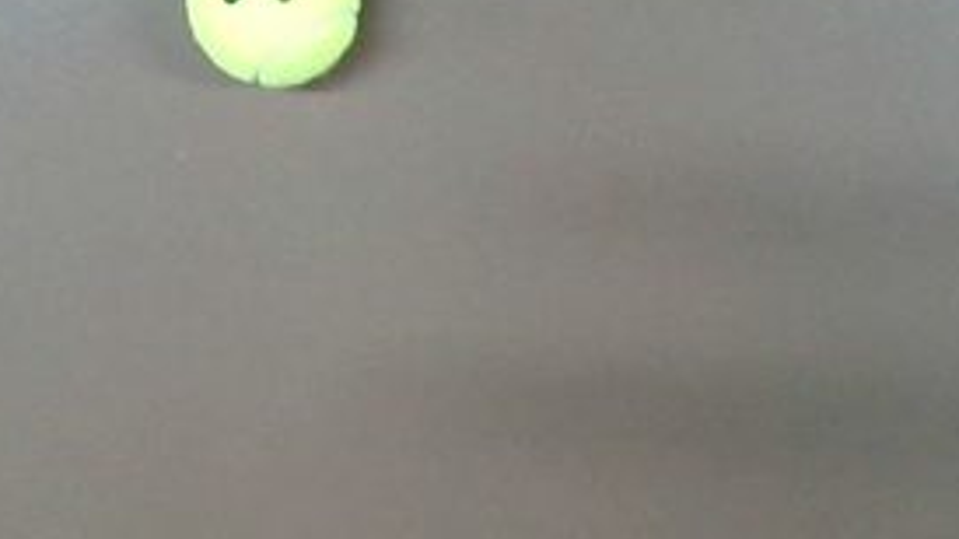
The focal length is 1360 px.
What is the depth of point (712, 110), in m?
0.582
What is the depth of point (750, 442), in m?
0.606
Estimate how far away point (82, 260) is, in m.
0.598
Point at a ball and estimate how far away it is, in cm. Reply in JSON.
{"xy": [271, 5], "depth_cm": 51.7}
